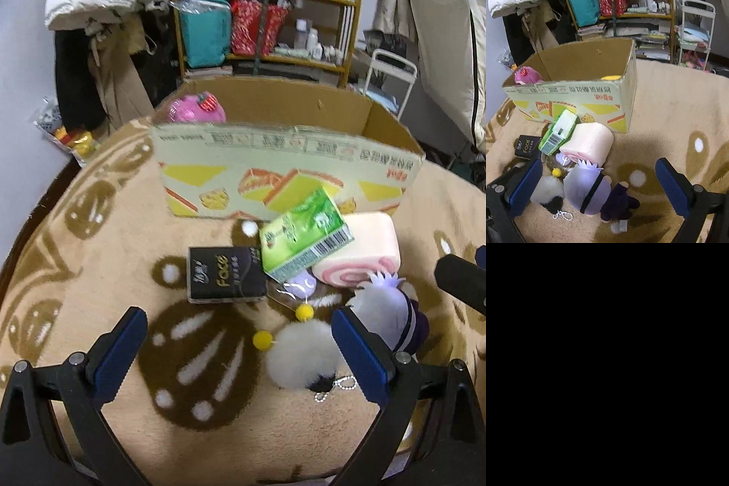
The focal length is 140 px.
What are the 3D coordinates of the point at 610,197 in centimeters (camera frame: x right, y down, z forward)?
(0.5, 9.9, 16.2)

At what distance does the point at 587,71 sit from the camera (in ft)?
1.049

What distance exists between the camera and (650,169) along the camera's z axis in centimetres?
20.8

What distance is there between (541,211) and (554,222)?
1.25 inches

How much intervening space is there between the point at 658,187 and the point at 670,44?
3.163ft

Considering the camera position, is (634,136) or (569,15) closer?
(634,136)

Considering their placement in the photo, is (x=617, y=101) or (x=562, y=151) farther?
(x=562, y=151)

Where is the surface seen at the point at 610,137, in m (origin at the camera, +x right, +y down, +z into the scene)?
(0.004, 0.023, 0.200)

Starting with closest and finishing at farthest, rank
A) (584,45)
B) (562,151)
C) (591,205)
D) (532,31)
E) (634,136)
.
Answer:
(591,205), (562,151), (634,136), (584,45), (532,31)

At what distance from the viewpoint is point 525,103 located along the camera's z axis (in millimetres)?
242

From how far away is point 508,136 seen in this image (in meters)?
0.291

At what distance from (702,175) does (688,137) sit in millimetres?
75

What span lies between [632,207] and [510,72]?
1.335 m

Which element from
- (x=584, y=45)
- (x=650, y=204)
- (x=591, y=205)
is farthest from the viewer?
(x=584, y=45)

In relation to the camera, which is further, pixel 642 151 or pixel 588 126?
pixel 642 151

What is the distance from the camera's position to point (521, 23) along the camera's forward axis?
65.8 cm

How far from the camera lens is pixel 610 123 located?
0.225 metres

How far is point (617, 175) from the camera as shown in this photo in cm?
21.1

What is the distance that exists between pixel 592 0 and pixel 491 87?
1.027 m

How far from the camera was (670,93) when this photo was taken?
0.288 m

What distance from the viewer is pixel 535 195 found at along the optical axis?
0.177 metres

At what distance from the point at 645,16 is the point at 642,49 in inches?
10.66

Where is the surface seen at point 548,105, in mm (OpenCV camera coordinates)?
(-101, -29, 226)
